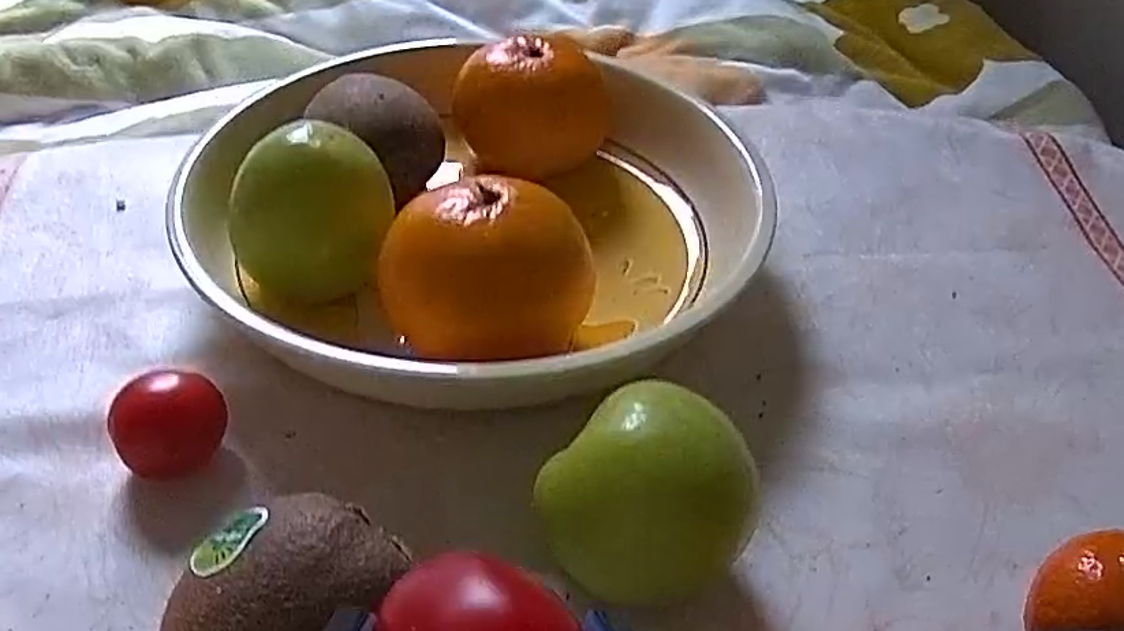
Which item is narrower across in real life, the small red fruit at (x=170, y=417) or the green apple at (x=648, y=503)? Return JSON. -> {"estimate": "small red fruit"}
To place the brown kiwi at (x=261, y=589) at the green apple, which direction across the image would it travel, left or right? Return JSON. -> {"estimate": "right"}
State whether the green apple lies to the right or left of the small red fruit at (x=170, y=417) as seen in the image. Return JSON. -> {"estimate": "right"}
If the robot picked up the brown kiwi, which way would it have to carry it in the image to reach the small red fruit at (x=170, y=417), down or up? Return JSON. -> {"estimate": "up"}
